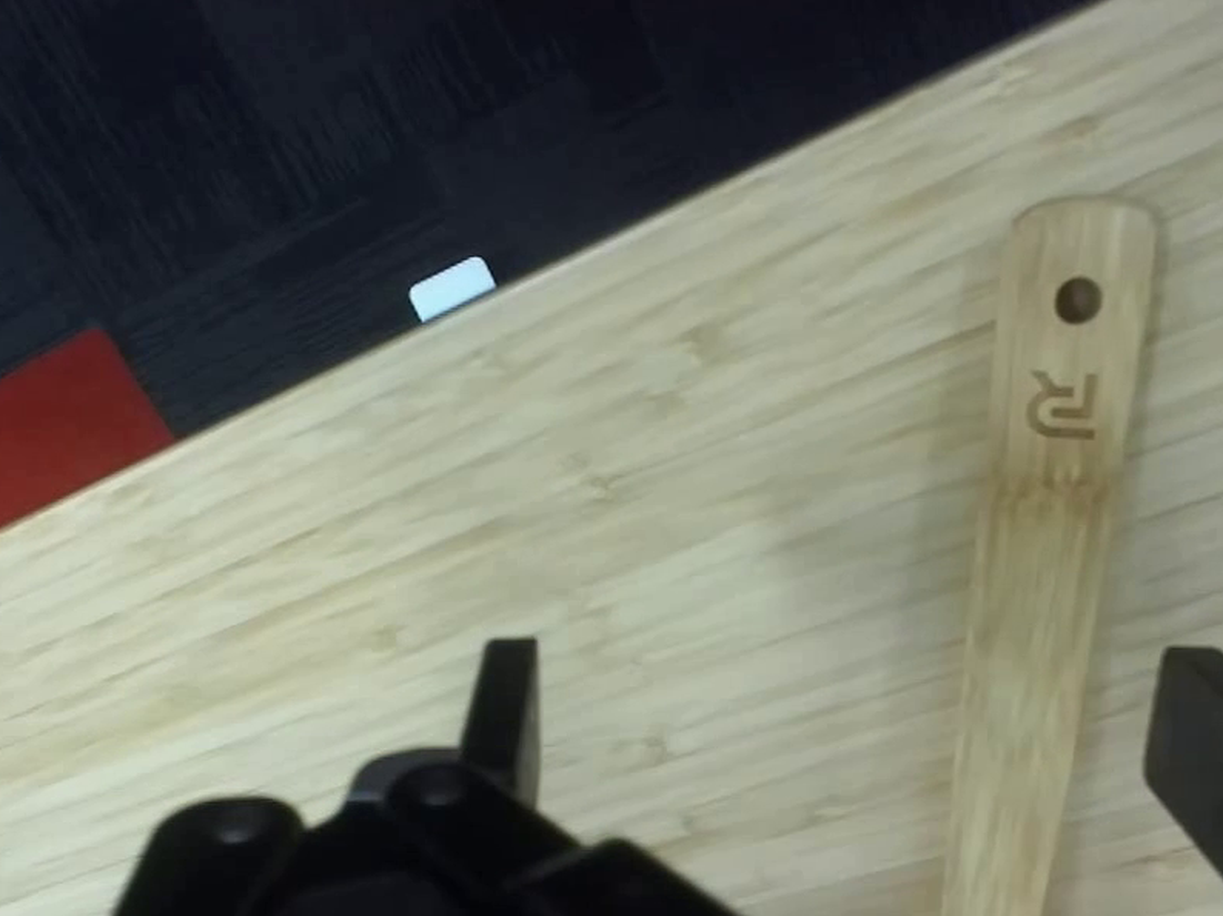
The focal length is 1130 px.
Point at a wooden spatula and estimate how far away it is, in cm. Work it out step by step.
Location: (1077, 271)
Endpoints: (973, 555), (1103, 569)
Apparent size = √((1103 - 973)² + (569 - 555)²) = 131 px
True size ≈ 2.3 cm
Depth = focal length × true size / apparent size = 1130 × 2.3 / 131 = 19.8 cm
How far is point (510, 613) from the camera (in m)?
0.254
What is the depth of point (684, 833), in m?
0.275
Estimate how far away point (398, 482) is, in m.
0.244
